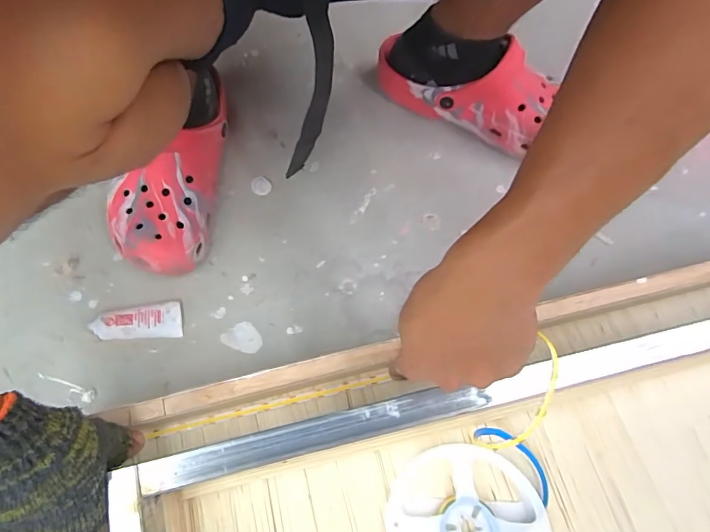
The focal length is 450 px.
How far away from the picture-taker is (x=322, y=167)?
0.53m

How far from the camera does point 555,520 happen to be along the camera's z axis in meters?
0.38

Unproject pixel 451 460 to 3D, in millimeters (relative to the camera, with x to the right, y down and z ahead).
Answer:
(80, 166, 383)

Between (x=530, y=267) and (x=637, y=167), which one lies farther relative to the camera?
(x=530, y=267)

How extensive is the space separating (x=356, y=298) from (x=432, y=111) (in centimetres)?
24.7

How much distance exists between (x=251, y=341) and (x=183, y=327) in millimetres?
71

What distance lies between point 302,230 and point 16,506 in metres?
0.34

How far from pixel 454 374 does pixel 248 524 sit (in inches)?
8.46

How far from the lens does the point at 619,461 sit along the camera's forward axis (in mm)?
398

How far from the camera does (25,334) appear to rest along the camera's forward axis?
1.346 ft

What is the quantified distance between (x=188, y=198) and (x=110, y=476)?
0.858ft

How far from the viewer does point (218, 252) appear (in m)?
0.47

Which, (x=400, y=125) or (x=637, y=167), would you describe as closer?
(x=637, y=167)

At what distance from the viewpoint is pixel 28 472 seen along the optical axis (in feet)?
0.82

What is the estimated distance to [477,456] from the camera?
0.39m

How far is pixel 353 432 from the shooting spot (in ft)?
1.06

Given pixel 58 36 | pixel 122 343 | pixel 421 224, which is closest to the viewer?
pixel 58 36

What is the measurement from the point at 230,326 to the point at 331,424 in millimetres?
167

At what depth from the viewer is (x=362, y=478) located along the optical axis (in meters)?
0.37

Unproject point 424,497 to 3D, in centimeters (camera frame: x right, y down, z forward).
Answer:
(5.5, 19.2, 36.9)

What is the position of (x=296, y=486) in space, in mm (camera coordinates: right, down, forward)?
(-51, 188, 365)

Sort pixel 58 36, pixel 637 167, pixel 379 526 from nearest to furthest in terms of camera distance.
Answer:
pixel 58 36 < pixel 637 167 < pixel 379 526

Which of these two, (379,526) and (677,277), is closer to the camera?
(379,526)
